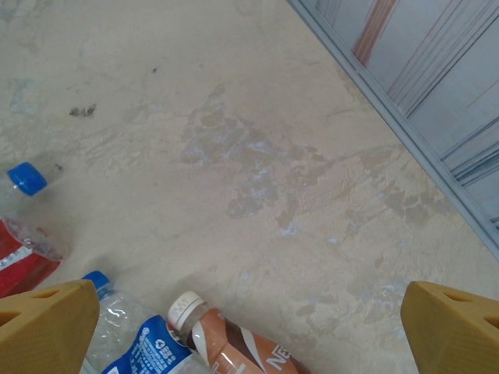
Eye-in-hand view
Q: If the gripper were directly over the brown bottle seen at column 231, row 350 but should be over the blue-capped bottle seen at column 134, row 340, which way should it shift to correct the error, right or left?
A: Left
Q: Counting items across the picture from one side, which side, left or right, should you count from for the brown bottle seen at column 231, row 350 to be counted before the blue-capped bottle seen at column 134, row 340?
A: Right
